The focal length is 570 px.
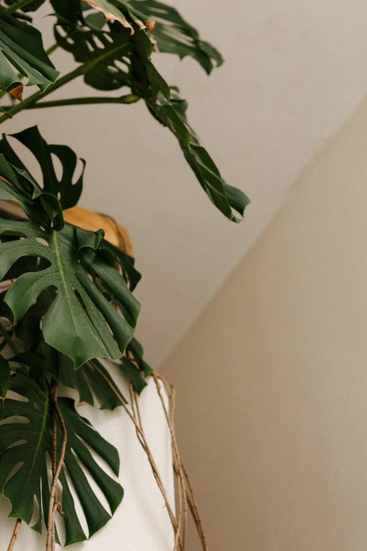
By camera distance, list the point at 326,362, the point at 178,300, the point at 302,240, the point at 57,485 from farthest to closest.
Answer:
1. the point at 178,300
2. the point at 302,240
3. the point at 326,362
4. the point at 57,485

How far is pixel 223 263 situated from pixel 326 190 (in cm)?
54

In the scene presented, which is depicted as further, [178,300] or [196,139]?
[178,300]

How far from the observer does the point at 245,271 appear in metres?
2.17

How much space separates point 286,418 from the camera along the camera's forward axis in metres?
1.66

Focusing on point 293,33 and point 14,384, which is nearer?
point 14,384

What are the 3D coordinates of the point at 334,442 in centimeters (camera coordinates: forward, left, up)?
(147, -40, -44)

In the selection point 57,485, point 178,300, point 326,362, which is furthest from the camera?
point 178,300

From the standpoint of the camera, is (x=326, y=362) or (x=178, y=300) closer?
(x=326, y=362)

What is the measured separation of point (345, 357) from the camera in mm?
1546

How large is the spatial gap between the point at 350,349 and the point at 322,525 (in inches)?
18.0

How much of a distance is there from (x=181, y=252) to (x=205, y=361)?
44cm

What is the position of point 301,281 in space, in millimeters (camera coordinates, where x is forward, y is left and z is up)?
(1832, -383, -19)

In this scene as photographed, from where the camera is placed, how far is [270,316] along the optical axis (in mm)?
1910

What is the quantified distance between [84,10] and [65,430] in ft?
2.81

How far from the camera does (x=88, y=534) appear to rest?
83 centimetres

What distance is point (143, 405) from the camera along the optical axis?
3.43ft

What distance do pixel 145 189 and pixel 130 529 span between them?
4.55 feet

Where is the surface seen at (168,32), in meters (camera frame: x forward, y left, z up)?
(1.20, 0.03, 0.51)

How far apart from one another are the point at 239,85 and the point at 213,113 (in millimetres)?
123

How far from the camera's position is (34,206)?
788 millimetres

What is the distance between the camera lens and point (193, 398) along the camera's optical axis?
2152 millimetres

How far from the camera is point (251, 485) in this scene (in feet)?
5.55
